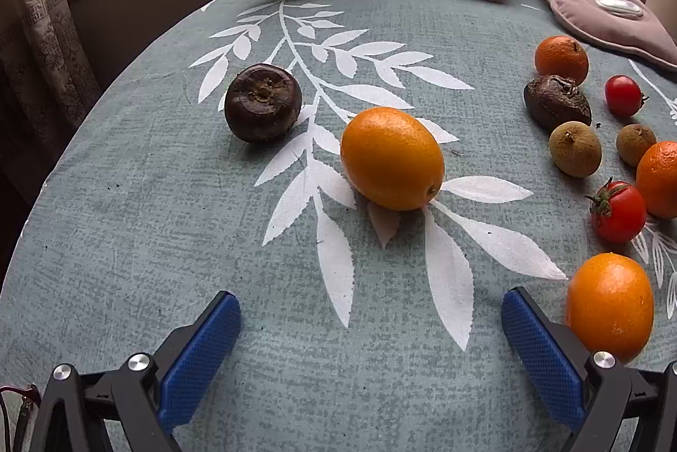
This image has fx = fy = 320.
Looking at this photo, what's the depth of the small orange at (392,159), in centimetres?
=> Approximately 11.2 cm.
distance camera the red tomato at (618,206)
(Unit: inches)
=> Approximately 4.1 in.
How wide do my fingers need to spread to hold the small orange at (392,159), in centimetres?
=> Approximately 4.2 cm.
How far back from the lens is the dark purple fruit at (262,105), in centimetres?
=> Approximately 14.9 cm.
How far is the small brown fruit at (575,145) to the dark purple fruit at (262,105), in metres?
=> Approximately 0.153 m.
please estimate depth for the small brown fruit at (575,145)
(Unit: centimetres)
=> Approximately 12.7 cm.
